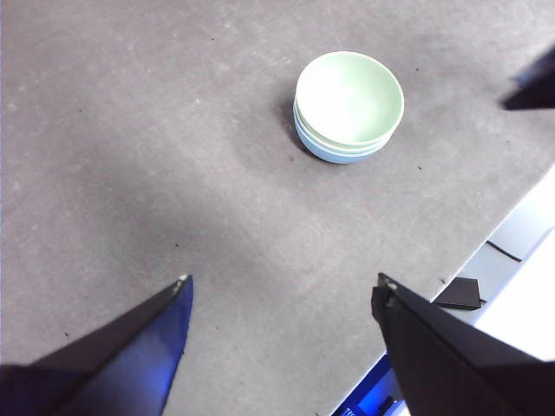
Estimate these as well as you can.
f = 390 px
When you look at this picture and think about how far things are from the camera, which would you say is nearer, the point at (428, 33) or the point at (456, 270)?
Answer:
the point at (456, 270)
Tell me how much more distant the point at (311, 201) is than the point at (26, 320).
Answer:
0.096 m
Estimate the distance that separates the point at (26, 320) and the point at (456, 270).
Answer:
0.504 m
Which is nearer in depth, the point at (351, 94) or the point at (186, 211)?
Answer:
the point at (186, 211)
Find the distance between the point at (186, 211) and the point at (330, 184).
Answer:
0.194 m
